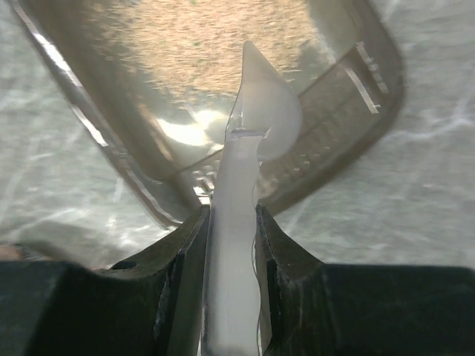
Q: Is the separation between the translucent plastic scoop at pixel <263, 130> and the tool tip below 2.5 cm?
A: no
